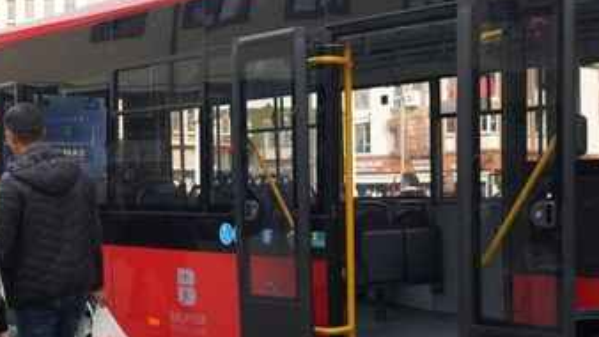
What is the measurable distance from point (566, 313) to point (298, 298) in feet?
6.55

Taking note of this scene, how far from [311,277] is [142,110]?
7.96ft

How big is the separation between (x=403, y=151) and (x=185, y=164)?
1587 millimetres

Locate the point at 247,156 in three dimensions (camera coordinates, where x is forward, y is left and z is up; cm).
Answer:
(700, 34, 7)

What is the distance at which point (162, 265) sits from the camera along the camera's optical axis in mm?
7925

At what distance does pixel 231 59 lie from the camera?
23.8ft

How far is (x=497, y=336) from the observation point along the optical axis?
523cm

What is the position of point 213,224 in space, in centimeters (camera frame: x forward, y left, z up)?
(736, 59, -39)

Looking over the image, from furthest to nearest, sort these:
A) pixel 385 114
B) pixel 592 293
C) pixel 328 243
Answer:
1. pixel 385 114
2. pixel 328 243
3. pixel 592 293

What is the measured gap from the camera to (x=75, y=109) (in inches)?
351

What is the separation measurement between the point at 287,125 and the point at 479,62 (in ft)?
5.30

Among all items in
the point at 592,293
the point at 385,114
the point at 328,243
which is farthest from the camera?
the point at 385,114

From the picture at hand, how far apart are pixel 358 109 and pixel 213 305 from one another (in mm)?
1704

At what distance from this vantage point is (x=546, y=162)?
502 cm

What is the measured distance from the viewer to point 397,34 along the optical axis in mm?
6399

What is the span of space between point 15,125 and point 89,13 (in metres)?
3.59

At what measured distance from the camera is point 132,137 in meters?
8.25

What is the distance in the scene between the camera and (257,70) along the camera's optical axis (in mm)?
6921

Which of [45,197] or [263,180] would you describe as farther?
[263,180]

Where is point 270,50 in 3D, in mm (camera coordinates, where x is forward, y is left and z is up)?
(6824, 184, 750)

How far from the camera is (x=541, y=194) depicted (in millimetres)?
5041

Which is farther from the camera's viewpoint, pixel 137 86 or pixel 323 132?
pixel 137 86

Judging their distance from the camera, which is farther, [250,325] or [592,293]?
[250,325]
